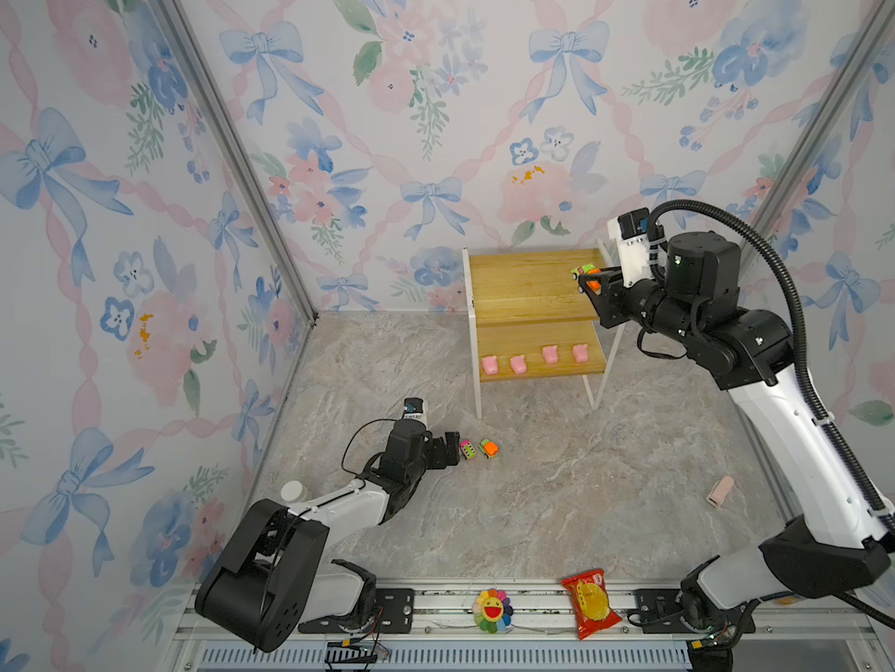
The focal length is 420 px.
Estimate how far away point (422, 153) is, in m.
0.907
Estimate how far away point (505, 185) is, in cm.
96.2
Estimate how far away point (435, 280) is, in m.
1.169
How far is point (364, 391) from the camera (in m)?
1.064
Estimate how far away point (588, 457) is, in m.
0.948
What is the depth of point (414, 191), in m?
0.969
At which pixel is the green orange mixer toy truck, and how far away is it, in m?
(490, 448), 0.933 m
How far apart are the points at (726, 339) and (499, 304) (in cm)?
42.8
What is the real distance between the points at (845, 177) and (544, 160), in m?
0.578
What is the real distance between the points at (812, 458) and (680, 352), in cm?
77.0
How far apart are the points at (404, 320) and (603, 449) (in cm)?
64.9
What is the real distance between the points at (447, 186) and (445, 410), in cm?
52.8
